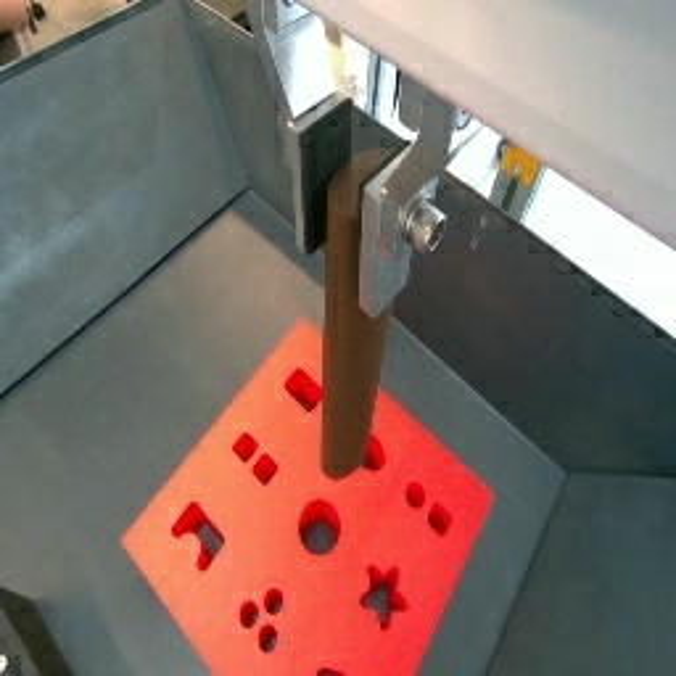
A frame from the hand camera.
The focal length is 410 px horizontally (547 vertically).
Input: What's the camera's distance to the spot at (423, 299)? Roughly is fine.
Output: Approximately 47 centimeters.
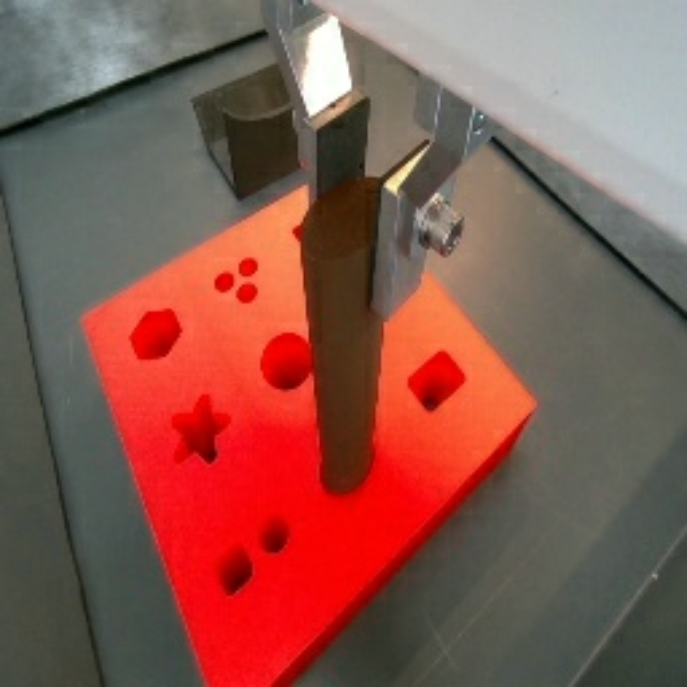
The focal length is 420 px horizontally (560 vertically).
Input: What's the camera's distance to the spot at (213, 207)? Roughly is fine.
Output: Approximately 43 centimeters.
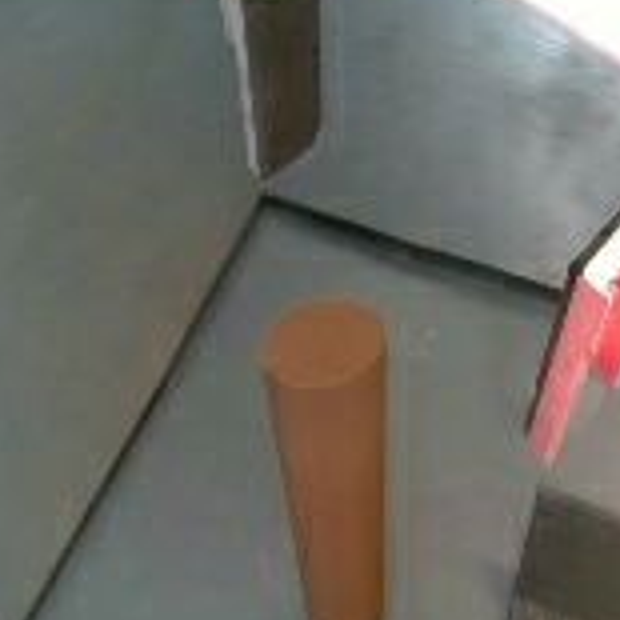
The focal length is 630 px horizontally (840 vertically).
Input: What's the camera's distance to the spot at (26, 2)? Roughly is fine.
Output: Approximately 35 centimeters.
